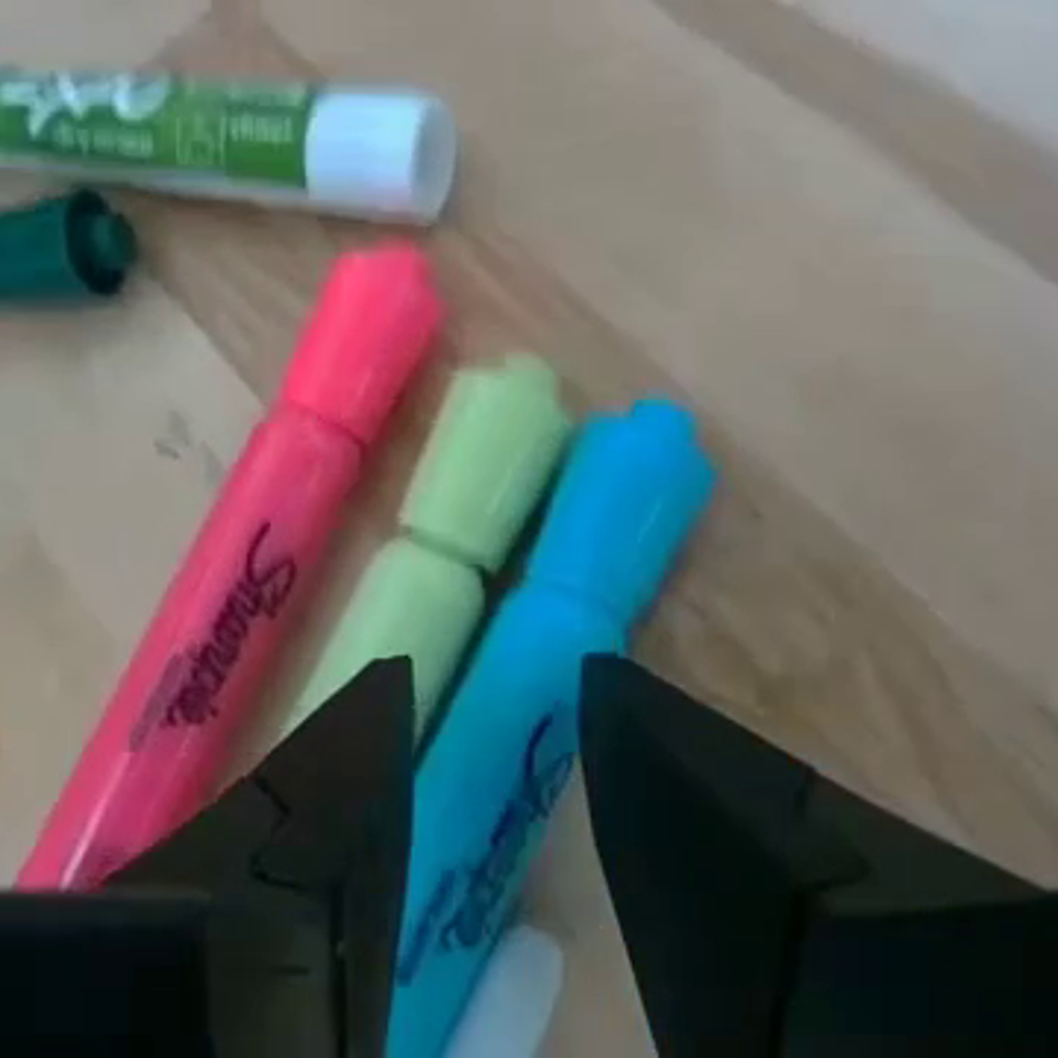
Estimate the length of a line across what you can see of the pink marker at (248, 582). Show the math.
Physical span: about 1.7 cm
Opposite edges: (192, 553), (299, 608)
Span in pixels = sqrt((299 - 192)^2 + (608 - 553)^2) = 120 px
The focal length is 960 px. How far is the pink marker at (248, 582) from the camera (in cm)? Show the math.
Distance from the camera = focal length * physical span / span in pixels = 960 * 1.7 / 120 = 13.6 cm
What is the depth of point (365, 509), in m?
0.143
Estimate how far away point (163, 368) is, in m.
0.158
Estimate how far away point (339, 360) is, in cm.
13.6
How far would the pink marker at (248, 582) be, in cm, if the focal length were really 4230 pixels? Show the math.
Distance from the camera = focal length * physical span / span in pixels = 4230 * 1.7 / 120 = 59.9 cm
